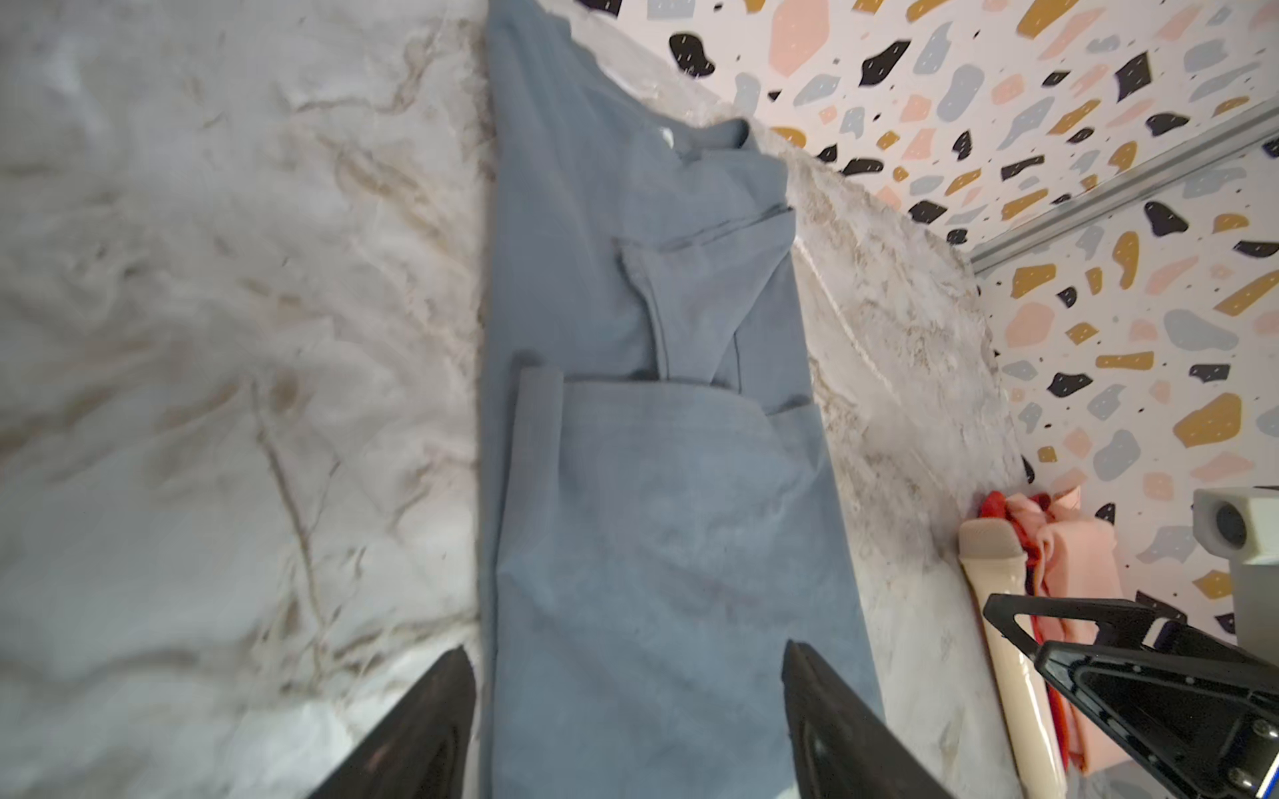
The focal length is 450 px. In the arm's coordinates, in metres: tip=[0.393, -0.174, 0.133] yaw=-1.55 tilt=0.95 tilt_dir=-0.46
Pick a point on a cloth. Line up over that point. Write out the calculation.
Cloth: pixel (663, 547)
Where the gripper would land: (473, 634)
Gap right in the image ≈ 0.092 m
Gap up in the image ≈ 0.035 m
Image right, in the arm's axes = (cos(yaw), sin(yaw)) = (cos(-1.55), sin(-1.55)) = (0.021, -1.000)
Image up, in the arm's axes = (-sin(yaw), cos(yaw)) = (1.000, 0.021)
Move = gap right × image right + gap up × image up = 0.092 × (0.021, -1.000) + 0.035 × (1.000, 0.021) = (0.037, -0.091) m
New position = tip + move = (0.393, -0.174) + (0.037, -0.091) = (0.430, -0.265) m
Distance to move = √(0.037² + (-0.091)²) = 0.098 m
Lined up already (within 0.02 m)? 0.098 ≥ 0.02, so no
